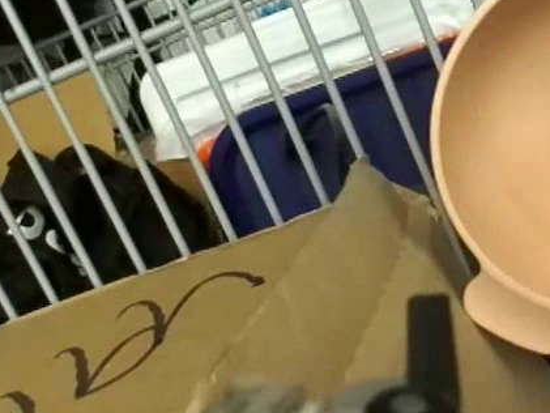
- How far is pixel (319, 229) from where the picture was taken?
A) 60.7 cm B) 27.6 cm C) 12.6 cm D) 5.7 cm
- B
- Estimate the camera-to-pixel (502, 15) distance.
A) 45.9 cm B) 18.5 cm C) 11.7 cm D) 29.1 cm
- D
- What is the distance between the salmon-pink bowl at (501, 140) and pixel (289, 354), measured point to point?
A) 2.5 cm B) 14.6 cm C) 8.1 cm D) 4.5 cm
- B
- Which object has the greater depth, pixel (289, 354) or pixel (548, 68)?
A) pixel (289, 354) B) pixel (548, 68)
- B
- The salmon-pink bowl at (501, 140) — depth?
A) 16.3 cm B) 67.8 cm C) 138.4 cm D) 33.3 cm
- D
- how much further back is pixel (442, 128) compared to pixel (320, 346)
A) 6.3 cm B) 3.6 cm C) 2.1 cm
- A
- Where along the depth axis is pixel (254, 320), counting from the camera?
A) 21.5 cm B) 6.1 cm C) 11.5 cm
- A
